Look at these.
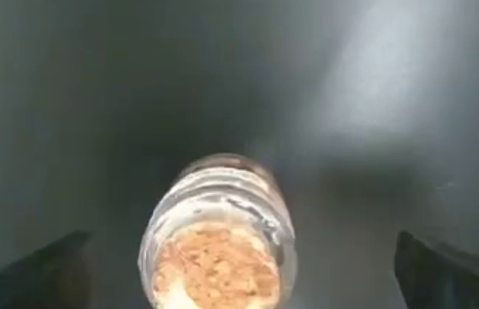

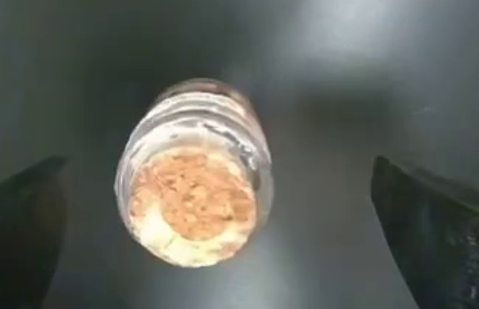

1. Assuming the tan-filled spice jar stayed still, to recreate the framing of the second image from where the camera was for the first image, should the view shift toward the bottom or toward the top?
toward the bottom
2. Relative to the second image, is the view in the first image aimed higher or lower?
higher
